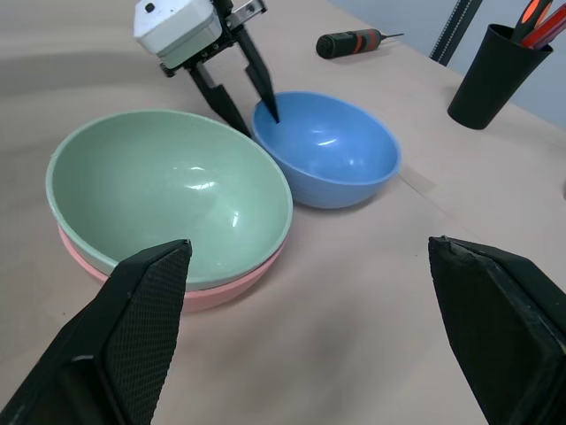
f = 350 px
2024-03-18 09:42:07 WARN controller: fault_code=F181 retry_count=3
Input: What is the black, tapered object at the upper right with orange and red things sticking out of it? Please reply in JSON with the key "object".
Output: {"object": "cup"}
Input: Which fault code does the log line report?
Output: F181
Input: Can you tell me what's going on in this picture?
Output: A robot's wrist camera looks over a pale tabletop with a green bowl sitting in a pink one, while another robot gripper reaches to a blue bowl, with a screwdriver and a black cup of pens or tools behind.
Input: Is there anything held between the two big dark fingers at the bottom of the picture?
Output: No, nothing
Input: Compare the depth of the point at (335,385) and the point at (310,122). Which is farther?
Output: the point at (310,122)
